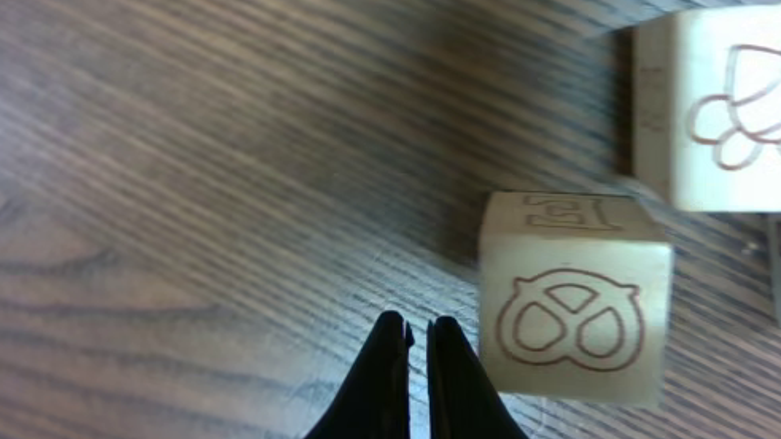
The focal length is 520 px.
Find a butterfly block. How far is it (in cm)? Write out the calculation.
Position in the image: (765, 80)
Edge pixels: (769, 5), (769, 210)
Apparent size = 210 − 5 = 205 px
Physical size ≈ 2.9 cm
Distance = focal length × physical size ÷ apparent size = 520 × 2.9 ÷ 205 = 7.4 cm
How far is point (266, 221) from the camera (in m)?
0.12
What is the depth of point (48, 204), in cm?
13.5
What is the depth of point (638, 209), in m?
0.10
